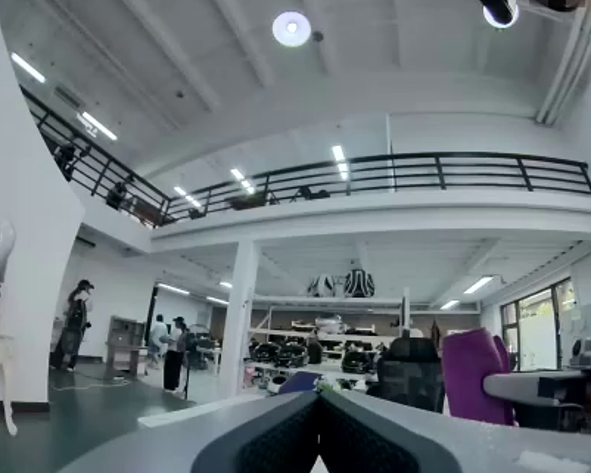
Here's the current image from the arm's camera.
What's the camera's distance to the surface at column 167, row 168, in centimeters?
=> 598.8
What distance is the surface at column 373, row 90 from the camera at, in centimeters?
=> 393.0
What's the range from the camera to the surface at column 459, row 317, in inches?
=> 192.9
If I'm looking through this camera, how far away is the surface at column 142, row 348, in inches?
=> 177.9
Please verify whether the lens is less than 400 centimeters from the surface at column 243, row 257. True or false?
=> true
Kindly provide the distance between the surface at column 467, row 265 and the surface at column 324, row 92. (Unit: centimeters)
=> 439.5
